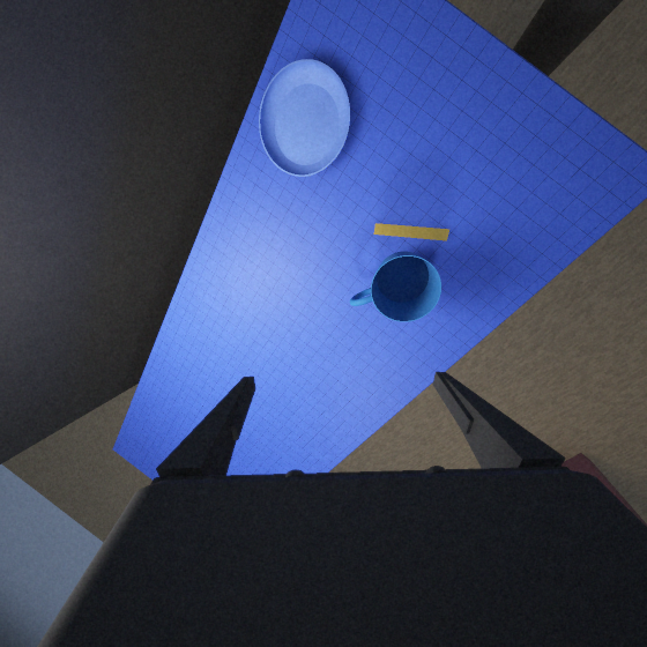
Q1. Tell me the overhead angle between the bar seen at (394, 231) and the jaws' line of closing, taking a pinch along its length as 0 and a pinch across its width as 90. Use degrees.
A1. 6

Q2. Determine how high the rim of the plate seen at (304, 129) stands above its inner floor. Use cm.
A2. 1.7

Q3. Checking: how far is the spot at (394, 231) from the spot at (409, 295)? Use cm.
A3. 10.6

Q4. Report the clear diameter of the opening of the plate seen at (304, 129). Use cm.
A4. 13.6

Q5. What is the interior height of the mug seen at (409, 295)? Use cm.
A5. 9.8

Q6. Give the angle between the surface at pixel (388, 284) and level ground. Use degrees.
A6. 0

